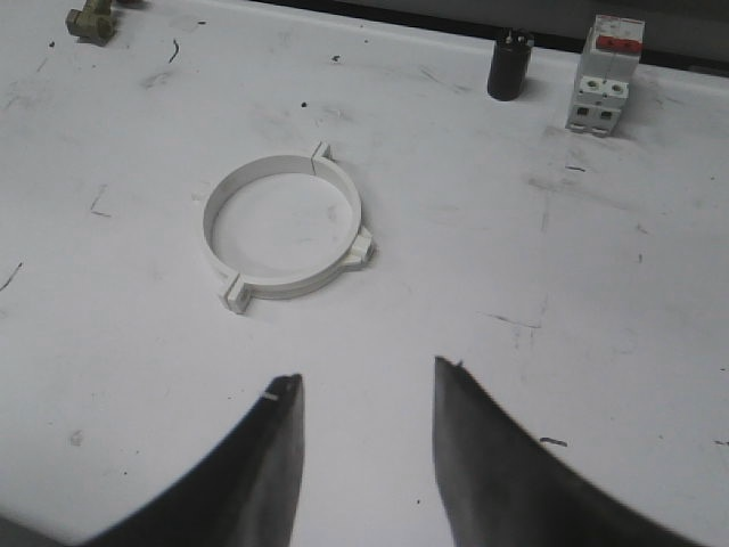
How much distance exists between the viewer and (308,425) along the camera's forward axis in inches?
13.72

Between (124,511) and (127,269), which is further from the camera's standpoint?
(127,269)

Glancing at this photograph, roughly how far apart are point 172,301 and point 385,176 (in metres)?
0.188

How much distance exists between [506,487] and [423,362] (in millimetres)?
297

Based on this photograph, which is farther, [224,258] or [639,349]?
[224,258]

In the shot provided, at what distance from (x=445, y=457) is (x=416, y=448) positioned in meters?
0.246

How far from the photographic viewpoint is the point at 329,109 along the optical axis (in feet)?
1.610

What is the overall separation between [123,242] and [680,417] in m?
0.397

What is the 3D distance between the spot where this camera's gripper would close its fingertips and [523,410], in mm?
256

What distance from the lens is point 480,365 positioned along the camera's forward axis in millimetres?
363

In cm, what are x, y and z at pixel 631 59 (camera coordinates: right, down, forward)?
(19.6, -14.5, 41.0)

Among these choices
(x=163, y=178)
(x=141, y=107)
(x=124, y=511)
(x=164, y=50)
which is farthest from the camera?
(x=164, y=50)

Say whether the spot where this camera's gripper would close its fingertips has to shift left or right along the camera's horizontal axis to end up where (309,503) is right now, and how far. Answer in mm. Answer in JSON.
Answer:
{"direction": "left", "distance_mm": 33}

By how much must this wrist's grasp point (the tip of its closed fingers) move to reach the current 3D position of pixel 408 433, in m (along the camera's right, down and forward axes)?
(0.026, 0.074, 0.226)

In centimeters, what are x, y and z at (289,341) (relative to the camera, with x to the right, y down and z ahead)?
(-4.8, 5.5, 37.8)

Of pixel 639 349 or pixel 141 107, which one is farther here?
pixel 141 107

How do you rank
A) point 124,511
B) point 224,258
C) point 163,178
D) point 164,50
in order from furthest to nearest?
point 164,50 → point 163,178 → point 224,258 → point 124,511

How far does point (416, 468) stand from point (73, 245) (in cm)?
30.0

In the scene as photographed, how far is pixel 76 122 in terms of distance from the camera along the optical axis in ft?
1.631

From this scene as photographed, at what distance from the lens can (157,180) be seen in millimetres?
458

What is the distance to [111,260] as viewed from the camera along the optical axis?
419 millimetres

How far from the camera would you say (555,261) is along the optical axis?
1.313 ft

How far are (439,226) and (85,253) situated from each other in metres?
0.266

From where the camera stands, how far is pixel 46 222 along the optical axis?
1.447ft

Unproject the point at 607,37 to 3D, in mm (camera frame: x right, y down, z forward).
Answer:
(180, -163, 413)

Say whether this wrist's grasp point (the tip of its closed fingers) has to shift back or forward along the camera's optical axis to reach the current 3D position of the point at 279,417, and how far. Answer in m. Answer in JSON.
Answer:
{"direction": "back", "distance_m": 0.024}

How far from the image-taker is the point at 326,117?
0.486 metres
